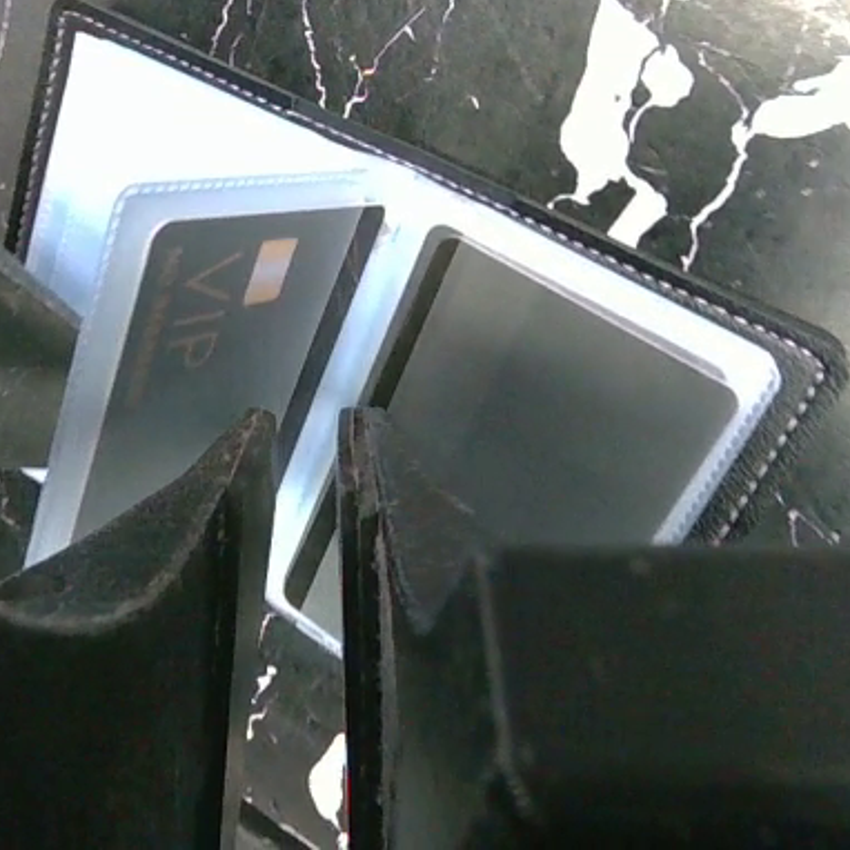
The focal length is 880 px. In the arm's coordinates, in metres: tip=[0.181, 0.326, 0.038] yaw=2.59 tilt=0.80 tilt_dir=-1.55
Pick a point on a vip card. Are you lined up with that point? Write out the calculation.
Vip card: pixel (214, 350)
Where the gripper would land, going straight down: (347, 399)
Error right in the image: about -0.008 m
Error up in the image: about 0.015 m
Image right, in the arm's axes = (cos(yaw), sin(yaw)) = (cos(2.59), sin(2.59)) = (-0.852, 0.524)
Image up, in the arm's axes = (-sin(yaw), cos(yaw)) = (-0.524, -0.852)
Move = error right * image right + error up * image up = -0.008 * (-0.852, 0.524) + 0.015 * (-0.524, -0.852) = (-0.001, -0.017) m
Target = tip + move = (0.181, 0.326) + (-0.001, -0.017) = (0.180, 0.309) m
Distance to move = sqrt((-0.001)^2 + (-0.017)^2) = 0.017 m
Lined up (within 0.02 m)? 0.017 < 0.02, so yes
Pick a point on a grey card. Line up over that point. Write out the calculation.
Grey card: pixel (564, 417)
Where the gripper would land, going straight down: (347, 399)
Error right in the image: about 0.041 m
Error up in the image: about 0.003 m
Image right, in the arm's axes = (cos(yaw), sin(yaw)) = (cos(2.59), sin(2.59)) = (-0.852, 0.524)
Image up, in the arm's axes = (-sin(yaw), cos(yaw)) = (-0.524, -0.852)
Move = error right * image right + error up * image up = 0.041 * (-0.852, 0.524) + 0.003 * (-0.524, -0.852) = (-0.037, 0.019) m
Target = tip + move = (0.181, 0.326) + (-0.037, 0.019) = (0.144, 0.345) m
Distance to move = sqrt((-0.037)^2 + 0.019^2) = 0.042 m
Lined up before moving (within 0.02 m)? 0.042 >= 0.02, so no
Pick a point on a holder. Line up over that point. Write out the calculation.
Holder: pixel (119, 116)
Where the gripper would land, going straight down: (347, 399)
Error right in the image: about -0.047 m
Error up in the image: about 0.051 m
Image right, in the arm's axes = (cos(yaw), sin(yaw)) = (cos(2.59), sin(2.59)) = (-0.852, 0.524)
Image up, in the arm's axes = (-sin(yaw), cos(yaw)) = (-0.524, -0.852)
Move = error right * image right + error up * image up = -0.047 * (-0.852, 0.524) + 0.051 * (-0.524, -0.852) = (0.013, -0.068) m
Target = tip + move = (0.181, 0.326) + (0.013, -0.068) = (0.194, 0.258) m
Distance to move = sqrt(0.013^2 + (-0.068)^2) = 0.069 m
Lined up before moving (within 0.02 m)? 0.069 >= 0.02, so no
